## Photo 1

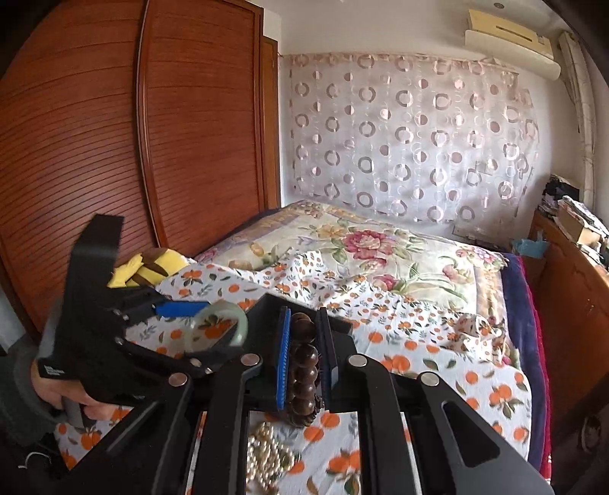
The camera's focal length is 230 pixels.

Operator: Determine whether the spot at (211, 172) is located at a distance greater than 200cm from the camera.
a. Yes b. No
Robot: b.
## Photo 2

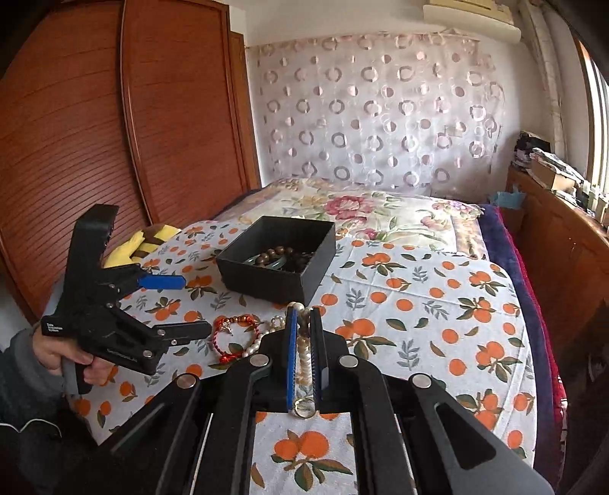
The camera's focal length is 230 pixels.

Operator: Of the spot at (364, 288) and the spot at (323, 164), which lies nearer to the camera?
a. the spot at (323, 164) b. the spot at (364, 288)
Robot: b.
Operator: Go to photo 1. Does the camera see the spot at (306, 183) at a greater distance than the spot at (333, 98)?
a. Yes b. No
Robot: a.
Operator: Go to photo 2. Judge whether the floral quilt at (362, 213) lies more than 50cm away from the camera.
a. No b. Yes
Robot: b.
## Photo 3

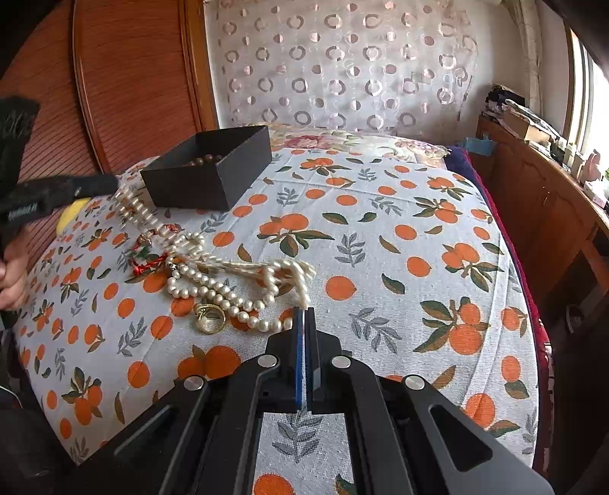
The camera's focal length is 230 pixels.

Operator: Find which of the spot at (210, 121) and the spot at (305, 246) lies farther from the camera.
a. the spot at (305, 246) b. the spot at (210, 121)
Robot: b.
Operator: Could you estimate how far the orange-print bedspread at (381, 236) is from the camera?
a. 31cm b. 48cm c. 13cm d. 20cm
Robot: d.
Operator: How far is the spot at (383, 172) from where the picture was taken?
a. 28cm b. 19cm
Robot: a.
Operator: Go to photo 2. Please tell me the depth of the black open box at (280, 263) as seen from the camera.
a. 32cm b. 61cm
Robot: a.
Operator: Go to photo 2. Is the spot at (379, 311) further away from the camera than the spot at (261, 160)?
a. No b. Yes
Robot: a.
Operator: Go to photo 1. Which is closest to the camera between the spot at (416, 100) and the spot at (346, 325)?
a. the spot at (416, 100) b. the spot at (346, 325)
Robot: b.
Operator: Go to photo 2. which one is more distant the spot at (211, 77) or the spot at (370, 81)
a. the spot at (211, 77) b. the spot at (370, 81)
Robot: b.
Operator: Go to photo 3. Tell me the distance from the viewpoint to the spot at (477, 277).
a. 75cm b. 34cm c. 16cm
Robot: c.
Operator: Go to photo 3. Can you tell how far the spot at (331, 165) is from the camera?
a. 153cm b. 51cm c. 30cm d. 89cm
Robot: c.
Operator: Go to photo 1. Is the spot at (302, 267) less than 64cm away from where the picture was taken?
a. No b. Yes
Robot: a.
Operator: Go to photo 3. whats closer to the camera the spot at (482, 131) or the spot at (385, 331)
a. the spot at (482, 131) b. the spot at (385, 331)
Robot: b.
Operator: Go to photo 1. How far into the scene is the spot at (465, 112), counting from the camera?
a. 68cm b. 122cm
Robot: b.
